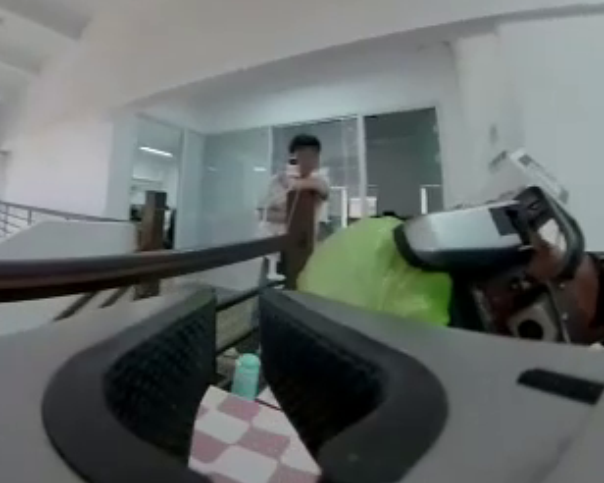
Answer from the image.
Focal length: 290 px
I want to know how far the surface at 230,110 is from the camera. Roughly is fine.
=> 4.2 m
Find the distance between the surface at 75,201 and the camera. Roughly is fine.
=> 3.2 m
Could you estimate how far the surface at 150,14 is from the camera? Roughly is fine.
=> 2.3 m
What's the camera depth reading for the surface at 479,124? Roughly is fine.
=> 2.5 m
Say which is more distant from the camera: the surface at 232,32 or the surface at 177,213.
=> the surface at 177,213
